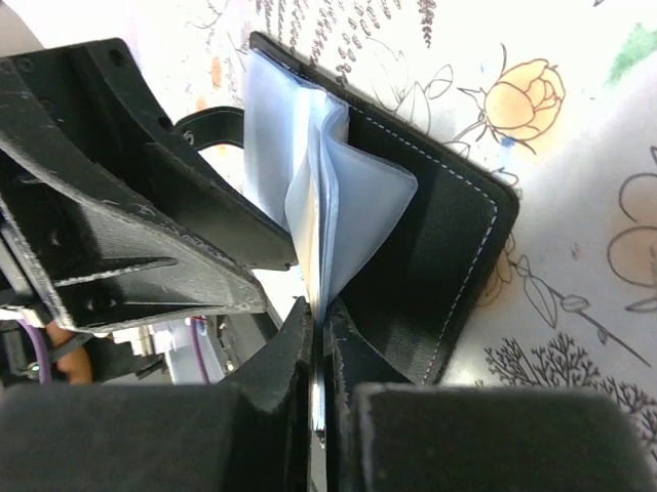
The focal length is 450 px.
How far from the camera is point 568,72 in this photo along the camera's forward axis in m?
0.084

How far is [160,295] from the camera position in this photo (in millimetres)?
173

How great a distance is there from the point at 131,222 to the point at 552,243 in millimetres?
131

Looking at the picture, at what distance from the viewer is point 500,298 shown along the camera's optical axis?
108mm

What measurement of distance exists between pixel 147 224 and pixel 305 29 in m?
0.093

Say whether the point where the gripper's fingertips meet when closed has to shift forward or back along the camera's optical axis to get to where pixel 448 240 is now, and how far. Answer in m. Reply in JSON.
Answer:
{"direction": "back", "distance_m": 0.032}

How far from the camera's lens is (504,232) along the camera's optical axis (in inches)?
4.01

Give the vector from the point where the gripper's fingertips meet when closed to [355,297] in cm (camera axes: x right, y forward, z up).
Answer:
(1.3, 1.2, 0.1)

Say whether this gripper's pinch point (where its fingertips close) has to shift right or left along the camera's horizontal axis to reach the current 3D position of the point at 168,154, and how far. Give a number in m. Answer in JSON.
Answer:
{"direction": "left", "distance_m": 0.062}

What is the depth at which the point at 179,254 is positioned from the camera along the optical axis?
159 mm

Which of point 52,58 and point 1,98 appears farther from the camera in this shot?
point 52,58

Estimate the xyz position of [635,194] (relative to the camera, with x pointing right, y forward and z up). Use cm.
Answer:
(5.4, 7.8, 0.9)

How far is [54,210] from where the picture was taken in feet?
0.531

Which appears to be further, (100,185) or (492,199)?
(100,185)

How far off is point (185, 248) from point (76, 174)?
4.3 cm

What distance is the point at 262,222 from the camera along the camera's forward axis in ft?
0.583

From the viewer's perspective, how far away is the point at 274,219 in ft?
0.630

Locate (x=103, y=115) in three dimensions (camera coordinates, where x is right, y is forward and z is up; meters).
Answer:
(-0.091, 0.178, 0.053)

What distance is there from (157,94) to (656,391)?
476 millimetres

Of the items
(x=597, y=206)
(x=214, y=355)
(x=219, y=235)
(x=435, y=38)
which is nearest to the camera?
(x=597, y=206)

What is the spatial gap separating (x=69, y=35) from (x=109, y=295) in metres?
0.503

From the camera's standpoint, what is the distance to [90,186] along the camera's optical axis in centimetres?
14.9

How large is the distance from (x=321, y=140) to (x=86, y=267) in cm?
10.3

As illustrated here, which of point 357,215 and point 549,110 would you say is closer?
point 549,110

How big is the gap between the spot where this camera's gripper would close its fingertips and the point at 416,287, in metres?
0.035

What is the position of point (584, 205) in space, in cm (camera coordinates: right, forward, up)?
(4.9, 8.6, 0.8)

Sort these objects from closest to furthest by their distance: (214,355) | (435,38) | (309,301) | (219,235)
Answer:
1. (435,38)
2. (309,301)
3. (219,235)
4. (214,355)
